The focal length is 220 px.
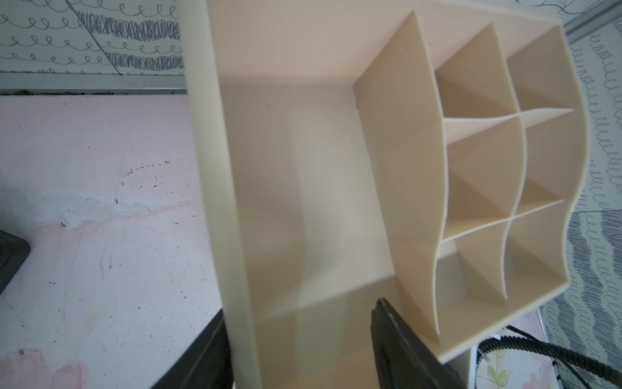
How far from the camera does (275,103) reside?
117 mm

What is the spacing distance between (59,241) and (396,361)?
1.223 ft

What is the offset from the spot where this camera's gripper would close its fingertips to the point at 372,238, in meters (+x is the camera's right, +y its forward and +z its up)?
(0.036, 0.027, 0.025)

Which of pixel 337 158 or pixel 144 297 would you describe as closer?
pixel 337 158

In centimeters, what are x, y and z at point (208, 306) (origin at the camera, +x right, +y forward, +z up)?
(-13.3, 29.5, -14.9)

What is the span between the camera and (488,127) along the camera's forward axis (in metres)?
0.113

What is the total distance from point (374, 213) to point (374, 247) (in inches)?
0.69

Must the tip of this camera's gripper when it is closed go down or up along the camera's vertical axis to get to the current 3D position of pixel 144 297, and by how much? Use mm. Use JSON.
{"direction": "down", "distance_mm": 77}

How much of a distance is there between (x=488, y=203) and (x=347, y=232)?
0.264ft

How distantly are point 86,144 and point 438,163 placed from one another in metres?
0.394

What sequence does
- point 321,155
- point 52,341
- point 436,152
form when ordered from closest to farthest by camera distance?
point 436,152, point 321,155, point 52,341

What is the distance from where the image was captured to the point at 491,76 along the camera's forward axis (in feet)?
0.369

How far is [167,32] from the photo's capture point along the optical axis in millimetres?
274

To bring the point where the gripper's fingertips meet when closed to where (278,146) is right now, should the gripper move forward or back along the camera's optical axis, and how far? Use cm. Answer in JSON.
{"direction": "forward", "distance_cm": 1.8}

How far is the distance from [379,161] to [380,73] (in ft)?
0.143

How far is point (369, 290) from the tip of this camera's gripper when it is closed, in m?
0.039

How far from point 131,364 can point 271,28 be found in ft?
1.202

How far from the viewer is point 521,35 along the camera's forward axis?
0.400 feet

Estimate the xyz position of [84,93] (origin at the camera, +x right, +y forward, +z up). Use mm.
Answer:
(-306, 299, 123)

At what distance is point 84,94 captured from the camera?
11.74 inches

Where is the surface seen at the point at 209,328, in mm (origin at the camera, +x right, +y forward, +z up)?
(-33, 73, -44)

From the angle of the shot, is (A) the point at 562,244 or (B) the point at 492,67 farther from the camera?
(A) the point at 562,244

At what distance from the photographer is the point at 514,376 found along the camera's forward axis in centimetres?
44.0

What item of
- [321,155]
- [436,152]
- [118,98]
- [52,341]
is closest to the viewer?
[436,152]

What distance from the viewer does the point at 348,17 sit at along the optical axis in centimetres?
9.3

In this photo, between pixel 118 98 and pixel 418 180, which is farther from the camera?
pixel 118 98

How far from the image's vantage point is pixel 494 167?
11.6cm
